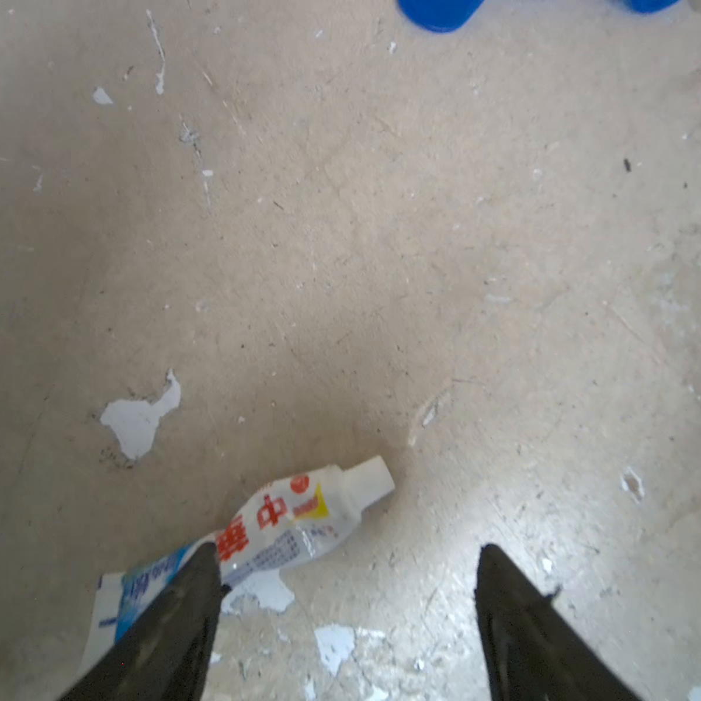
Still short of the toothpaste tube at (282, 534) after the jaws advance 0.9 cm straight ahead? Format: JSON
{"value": true}
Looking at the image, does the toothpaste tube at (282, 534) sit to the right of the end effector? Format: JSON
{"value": false}
